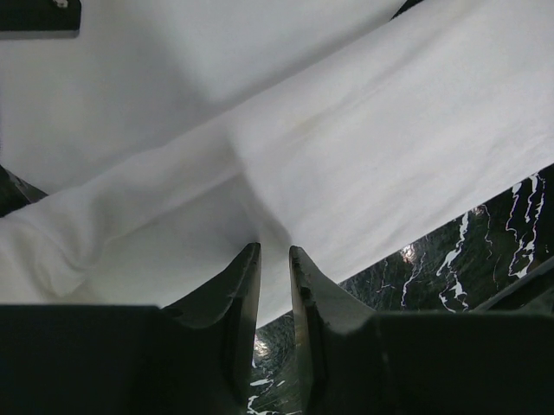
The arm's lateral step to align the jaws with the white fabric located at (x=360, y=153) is 3.7 cm right.
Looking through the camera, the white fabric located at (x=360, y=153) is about 14.6 cm away.
